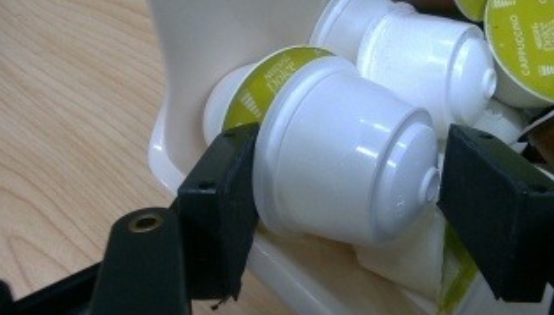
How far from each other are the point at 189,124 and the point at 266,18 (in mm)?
36

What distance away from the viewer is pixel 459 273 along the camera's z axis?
9.2 cm

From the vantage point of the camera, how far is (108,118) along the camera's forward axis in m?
0.189

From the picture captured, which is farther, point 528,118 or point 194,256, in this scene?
point 528,118

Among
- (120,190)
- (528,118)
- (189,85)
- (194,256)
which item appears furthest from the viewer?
(120,190)

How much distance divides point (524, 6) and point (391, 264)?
0.096m

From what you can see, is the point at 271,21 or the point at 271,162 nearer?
the point at 271,162

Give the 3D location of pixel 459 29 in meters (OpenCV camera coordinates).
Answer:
(0.056, -0.039, 0.110)

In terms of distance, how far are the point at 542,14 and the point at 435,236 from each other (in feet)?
0.280

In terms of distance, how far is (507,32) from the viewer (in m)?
0.115

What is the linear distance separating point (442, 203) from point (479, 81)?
0.143 ft

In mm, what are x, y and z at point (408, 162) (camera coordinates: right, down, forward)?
(27, 1, 77)

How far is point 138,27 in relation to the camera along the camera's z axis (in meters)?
0.223

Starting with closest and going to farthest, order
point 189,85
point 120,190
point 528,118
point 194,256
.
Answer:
point 194,256 → point 189,85 → point 528,118 → point 120,190

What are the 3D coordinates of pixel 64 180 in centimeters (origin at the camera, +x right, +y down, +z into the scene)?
(-9.0, 0.9, 17.2)

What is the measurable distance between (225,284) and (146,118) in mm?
134

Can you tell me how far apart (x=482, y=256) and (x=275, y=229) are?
0.147 feet

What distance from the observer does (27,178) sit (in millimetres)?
172

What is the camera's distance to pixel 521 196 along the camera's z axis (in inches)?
2.48

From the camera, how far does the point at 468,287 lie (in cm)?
8.5

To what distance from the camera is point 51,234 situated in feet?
0.524

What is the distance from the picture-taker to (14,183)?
17.1cm

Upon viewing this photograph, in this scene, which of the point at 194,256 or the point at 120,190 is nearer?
the point at 194,256
